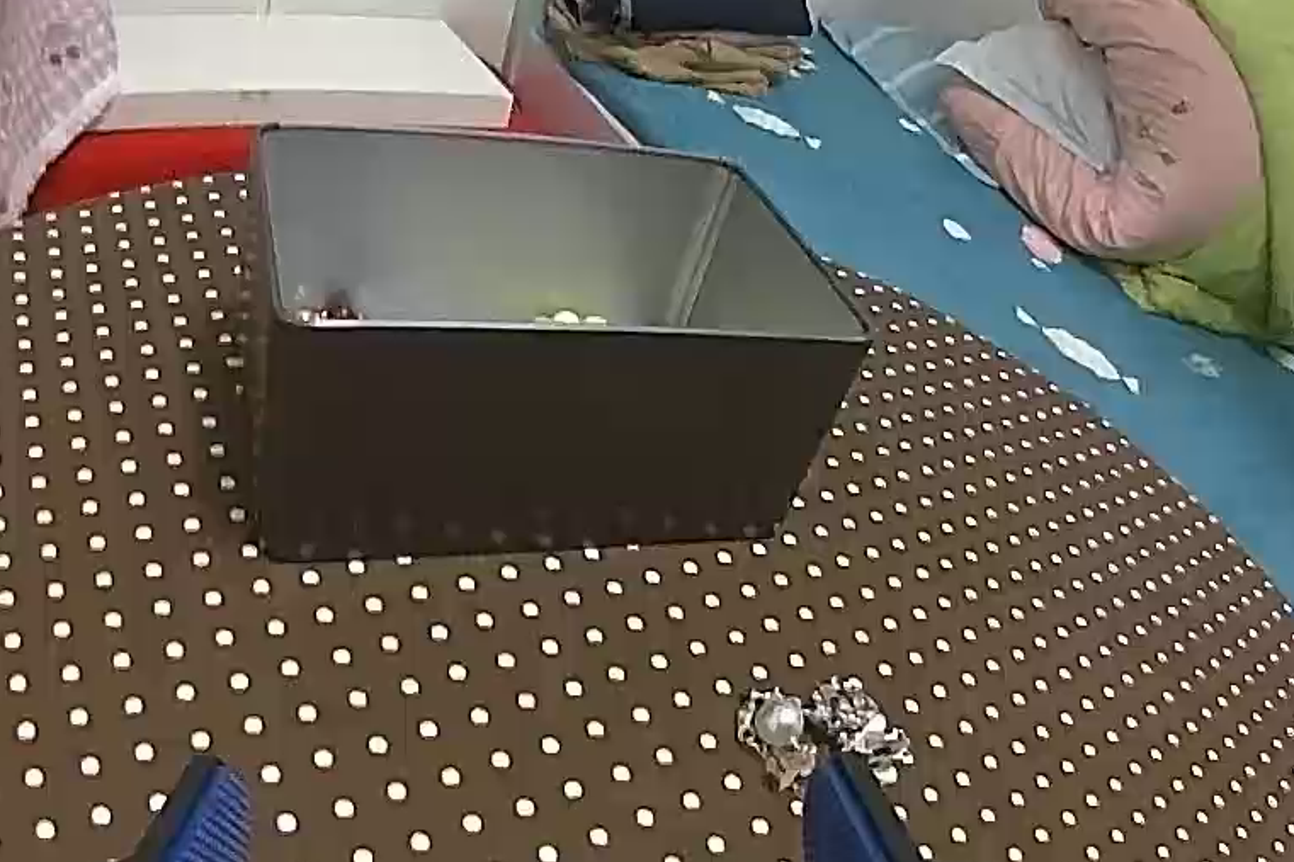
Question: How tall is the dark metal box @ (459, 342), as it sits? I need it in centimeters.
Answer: 6.9 centimeters.

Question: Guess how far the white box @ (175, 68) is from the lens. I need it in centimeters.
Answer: 118.3 centimeters.

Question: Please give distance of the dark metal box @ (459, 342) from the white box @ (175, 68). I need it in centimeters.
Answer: 118.1 centimeters.

